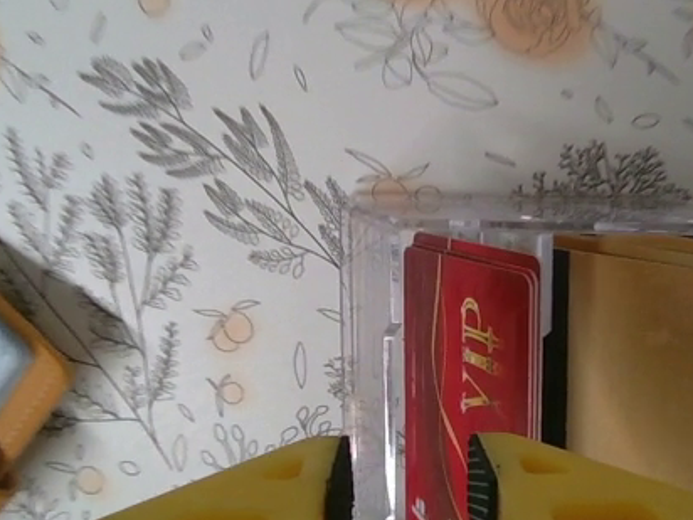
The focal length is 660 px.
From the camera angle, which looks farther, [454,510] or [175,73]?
[175,73]

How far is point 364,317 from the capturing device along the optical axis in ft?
0.641

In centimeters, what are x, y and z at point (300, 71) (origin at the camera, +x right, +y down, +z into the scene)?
(-1.3, -5.4, 18.7)

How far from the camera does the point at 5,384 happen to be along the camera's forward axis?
0.193 meters

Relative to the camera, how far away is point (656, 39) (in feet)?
0.565

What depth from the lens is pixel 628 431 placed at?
13.9 cm

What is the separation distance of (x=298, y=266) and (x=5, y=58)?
0.107m

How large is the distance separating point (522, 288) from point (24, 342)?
0.458 ft

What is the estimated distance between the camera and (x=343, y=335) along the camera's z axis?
198 mm

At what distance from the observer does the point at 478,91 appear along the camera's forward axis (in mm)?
181

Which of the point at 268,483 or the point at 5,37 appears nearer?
the point at 268,483

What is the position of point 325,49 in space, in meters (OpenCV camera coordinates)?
(-0.006, -0.060, 0.185)

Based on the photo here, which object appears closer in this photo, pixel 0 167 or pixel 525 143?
pixel 525 143

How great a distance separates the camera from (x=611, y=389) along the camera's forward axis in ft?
0.460

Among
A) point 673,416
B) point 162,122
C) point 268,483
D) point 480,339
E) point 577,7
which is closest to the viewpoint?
point 268,483

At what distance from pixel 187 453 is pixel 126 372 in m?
0.031

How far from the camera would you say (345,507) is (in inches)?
3.55

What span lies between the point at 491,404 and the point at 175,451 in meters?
0.108

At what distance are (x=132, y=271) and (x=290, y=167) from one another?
5.8cm

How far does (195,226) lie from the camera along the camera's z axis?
19.9 cm

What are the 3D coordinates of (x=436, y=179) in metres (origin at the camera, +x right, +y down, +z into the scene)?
(0.026, -0.023, 0.187)

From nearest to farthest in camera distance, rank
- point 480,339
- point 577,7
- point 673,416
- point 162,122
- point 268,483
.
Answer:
point 268,483 < point 673,416 < point 480,339 < point 577,7 < point 162,122

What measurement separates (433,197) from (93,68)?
4.20 inches
